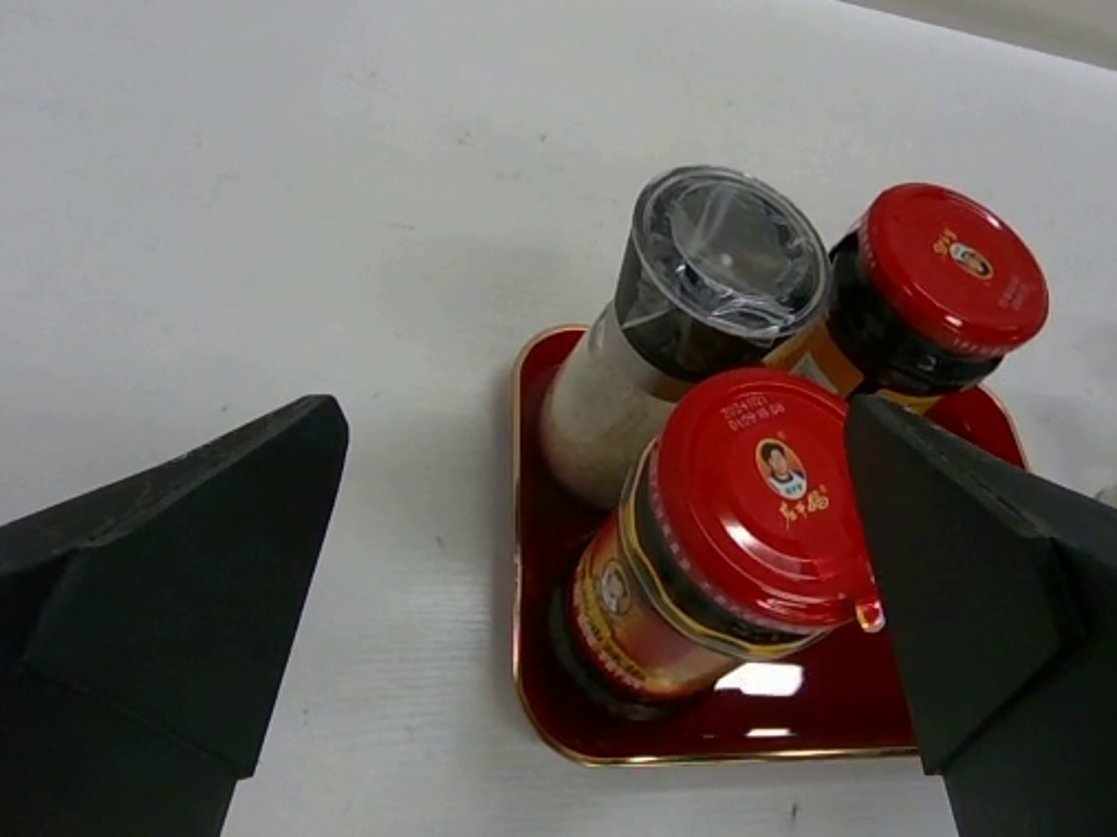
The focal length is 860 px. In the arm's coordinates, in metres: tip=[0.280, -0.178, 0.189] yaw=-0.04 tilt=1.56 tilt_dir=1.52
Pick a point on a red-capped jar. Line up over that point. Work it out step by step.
Red-capped jar: pixel (730, 560)
Spot straight below the gripper: (427, 692)
Gap right in the image ~ 0.045 m
Gap up in the image ~ -0.004 m
Image right, in the arm's axes = (cos(yaw), sin(yaw)) = (cos(-0.04), sin(-0.04)) = (0.999, -0.040)
Image up, in the arm's axes = (-sin(yaw), cos(yaw)) = (0.040, 0.999)
Move = gap right * image right + gap up * image up = 0.045 * (0.999, -0.040) + (-0.004) * (0.040, 0.999) = (0.045, -0.006) m
Target = tip + move = (0.280, -0.178) + (0.045, -0.006) = (0.325, -0.184) m
Length of the move = sqrt(0.045**2 + (-0.006)**2) = 0.045 m
Lined up before moving (within 0.02 m)? 0.045 >= 0.02, so no
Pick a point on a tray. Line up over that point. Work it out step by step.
Tray: pixel (827, 703)
Spot straight below the gripper: (427, 692)
Gap right in the image ~ 0.147 m
Gap up in the image ~ 0.007 m
Image right, in the arm's axes = (cos(yaw), sin(yaw)) = (cos(-0.04), sin(-0.04)) = (0.999, -0.040)
Image up, in the arm's axes = (-sin(yaw), cos(yaw)) = (0.040, 0.999)
Move = gap right * image right + gap up * image up = 0.147 * (0.999, -0.040) + 0.007 * (0.040, 0.999) = (0.147, 0.001) m
Target = tip + move = (0.280, -0.178) + (0.147, 0.001) = (0.427, -0.177) m
Length of the move = sqrt(0.147**2 + 0.001**2) = 0.147 m
Lined up before moving (within 0.02 m)? 0.147 >= 0.02, so no
